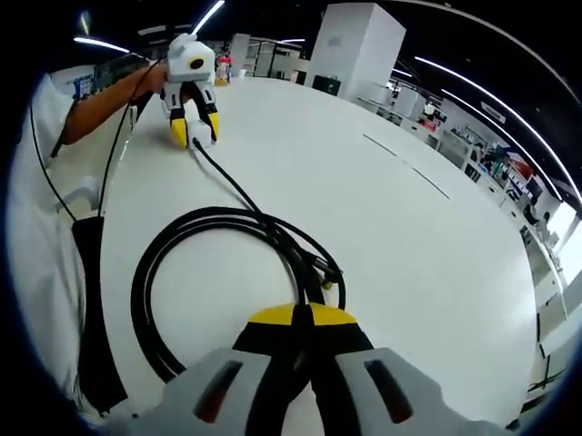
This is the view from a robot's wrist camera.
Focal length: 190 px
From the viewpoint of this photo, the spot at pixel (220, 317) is 10.7 cm away.
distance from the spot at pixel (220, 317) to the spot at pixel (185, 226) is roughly 8.4 cm
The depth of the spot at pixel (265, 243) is 15.9 cm.
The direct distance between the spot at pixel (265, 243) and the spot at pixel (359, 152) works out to 30.6 cm.
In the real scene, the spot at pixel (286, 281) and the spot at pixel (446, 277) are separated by 18.9 cm, point to point.
